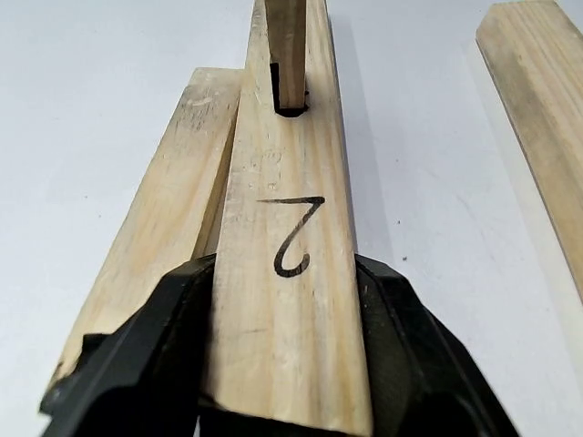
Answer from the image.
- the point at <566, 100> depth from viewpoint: 0.12m.
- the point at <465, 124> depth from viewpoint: 0.15m.
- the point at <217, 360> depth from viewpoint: 0.07m.
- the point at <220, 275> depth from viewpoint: 0.08m.
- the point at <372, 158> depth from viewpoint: 0.13m.
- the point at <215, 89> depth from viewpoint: 0.13m.
